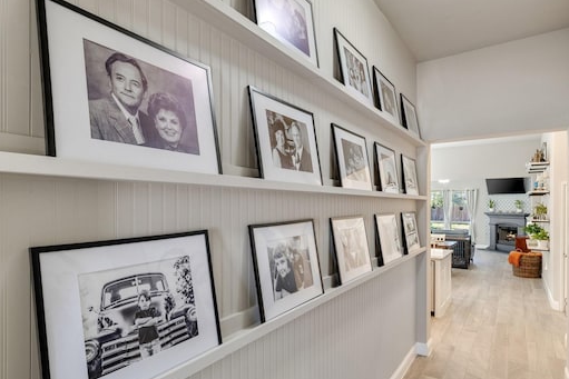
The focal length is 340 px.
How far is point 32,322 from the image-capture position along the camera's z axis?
27.2 inches

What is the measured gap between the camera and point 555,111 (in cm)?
285

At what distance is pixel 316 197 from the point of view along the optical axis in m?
1.70

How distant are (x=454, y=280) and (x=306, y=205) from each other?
6.20 metres

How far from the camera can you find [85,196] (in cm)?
79

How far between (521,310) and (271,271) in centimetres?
502

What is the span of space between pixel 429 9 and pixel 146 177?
8.75 ft

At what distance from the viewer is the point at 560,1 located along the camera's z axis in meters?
2.49

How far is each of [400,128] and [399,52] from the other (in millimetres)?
867

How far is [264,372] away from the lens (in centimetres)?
130

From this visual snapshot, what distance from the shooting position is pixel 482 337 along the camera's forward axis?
3.74 meters

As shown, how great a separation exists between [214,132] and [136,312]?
0.54 metres

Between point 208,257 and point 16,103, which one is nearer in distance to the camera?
point 16,103

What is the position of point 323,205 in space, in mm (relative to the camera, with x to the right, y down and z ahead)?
(203, 82, 1752)

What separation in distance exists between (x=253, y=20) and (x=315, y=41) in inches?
19.4

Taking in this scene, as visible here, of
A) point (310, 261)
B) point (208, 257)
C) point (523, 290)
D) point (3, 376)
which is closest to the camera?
point (3, 376)

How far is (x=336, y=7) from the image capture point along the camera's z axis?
201 centimetres

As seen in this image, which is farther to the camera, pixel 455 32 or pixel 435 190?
pixel 435 190

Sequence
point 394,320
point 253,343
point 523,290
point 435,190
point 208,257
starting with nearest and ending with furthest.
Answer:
point 208,257, point 253,343, point 394,320, point 523,290, point 435,190

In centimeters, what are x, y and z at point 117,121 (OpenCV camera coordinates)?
(-39, -16, 81)

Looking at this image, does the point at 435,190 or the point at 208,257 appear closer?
the point at 208,257

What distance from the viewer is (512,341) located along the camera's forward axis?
3.61 meters

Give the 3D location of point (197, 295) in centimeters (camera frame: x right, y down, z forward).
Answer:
(-25, 31, 98)
